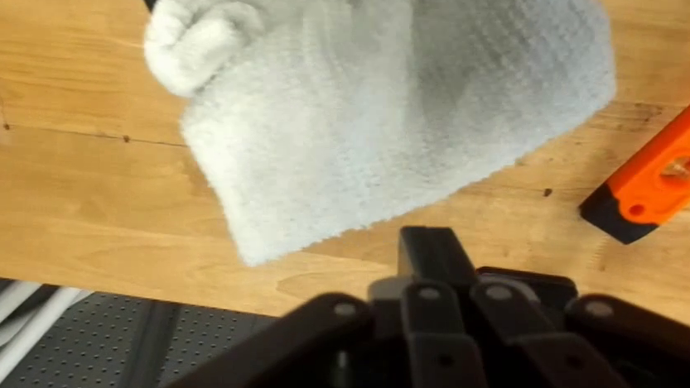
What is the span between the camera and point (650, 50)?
351 millimetres

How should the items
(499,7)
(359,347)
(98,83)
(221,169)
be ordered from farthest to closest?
(98,83) → (221,169) → (499,7) → (359,347)

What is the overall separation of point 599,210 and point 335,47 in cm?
26.2

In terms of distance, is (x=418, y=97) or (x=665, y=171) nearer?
(x=418, y=97)

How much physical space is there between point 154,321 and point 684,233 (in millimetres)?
864

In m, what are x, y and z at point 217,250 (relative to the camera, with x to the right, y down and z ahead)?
(-0.098, 0.043, 0.460)

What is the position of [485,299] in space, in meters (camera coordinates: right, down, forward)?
(0.029, 0.022, 0.128)

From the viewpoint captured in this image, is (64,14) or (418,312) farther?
(64,14)

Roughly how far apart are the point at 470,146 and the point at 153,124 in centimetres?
26.3

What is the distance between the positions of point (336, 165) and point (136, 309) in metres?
0.953

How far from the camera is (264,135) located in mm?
210

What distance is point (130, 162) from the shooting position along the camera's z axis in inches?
16.67

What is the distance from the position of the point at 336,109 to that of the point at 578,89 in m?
0.079

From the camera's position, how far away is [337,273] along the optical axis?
1.516 feet

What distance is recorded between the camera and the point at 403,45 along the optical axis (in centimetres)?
20.2

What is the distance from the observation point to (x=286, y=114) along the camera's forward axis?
20.8cm

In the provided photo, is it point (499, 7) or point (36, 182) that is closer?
point (499, 7)

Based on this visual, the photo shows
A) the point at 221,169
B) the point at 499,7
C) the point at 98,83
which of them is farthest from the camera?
the point at 98,83

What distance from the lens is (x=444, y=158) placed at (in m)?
0.209

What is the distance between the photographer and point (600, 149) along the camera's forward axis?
0.388 metres

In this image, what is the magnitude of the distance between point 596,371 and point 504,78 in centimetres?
12.2

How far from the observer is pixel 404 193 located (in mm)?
214

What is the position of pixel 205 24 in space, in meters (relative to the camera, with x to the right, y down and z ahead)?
(-0.049, -0.060, 0.212)
